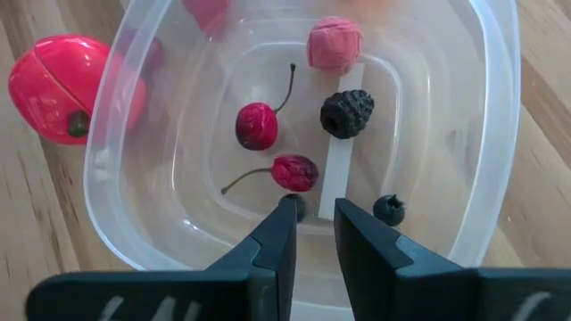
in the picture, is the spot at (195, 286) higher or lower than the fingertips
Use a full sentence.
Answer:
In the picture, the spot at (195, 286) appears lower than the fingertips.
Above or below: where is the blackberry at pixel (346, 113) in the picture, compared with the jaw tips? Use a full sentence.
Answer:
The blackberry at pixel (346, 113) appears above the jaw tips in the picture.
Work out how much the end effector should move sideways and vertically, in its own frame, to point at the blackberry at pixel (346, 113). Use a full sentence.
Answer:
Aligning the claw with the blackberry at pixel (346, 113) in the gripper frame takes 1.5 cm right and 2.9 cm up.
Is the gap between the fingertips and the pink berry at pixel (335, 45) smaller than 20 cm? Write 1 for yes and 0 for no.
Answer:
1
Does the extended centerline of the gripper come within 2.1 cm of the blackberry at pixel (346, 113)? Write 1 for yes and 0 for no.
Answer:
0
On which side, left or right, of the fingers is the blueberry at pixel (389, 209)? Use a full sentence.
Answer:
For alignment with the blueberry at pixel (389, 209), the direction of travel is right.
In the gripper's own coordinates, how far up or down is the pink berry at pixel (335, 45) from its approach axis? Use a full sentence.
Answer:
The gripper's vertical error to the pink berry at pixel (335, 45), expressed in its own frame, is 5.9 cm up.
